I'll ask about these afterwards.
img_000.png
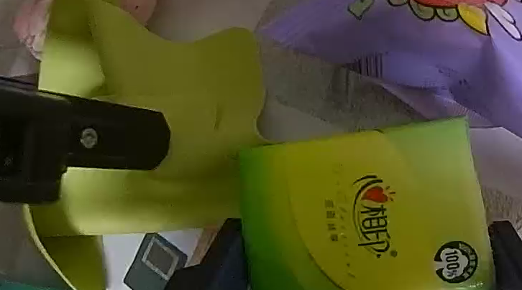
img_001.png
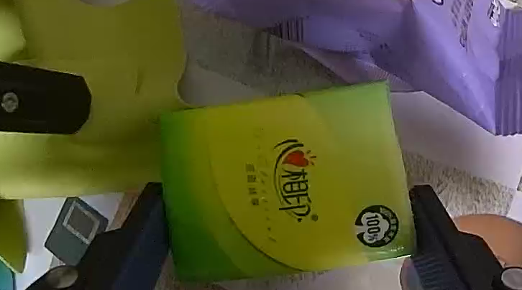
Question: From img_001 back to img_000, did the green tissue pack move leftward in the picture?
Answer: no

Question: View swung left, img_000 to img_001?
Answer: no

